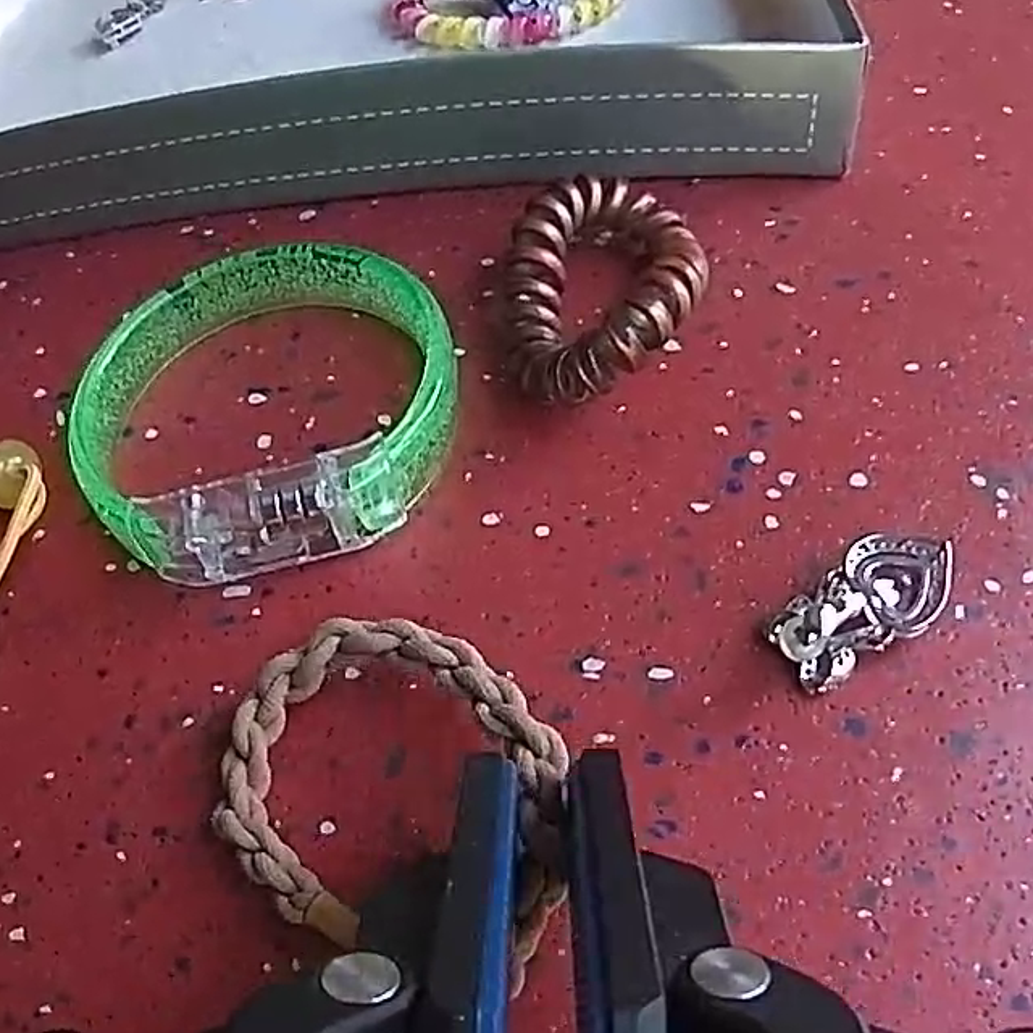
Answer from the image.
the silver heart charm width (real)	0.6 inches
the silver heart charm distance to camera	5.9 inches
